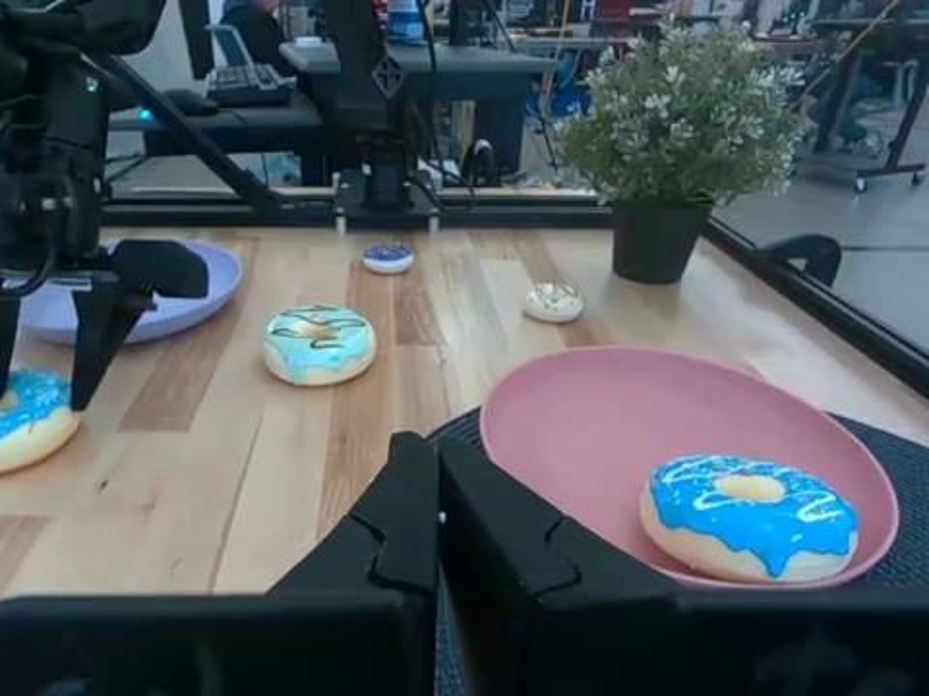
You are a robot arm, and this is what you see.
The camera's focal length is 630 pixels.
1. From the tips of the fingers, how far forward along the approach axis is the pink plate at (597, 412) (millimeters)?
247
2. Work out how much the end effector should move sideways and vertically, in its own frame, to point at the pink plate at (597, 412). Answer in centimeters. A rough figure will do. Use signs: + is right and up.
+12, -11
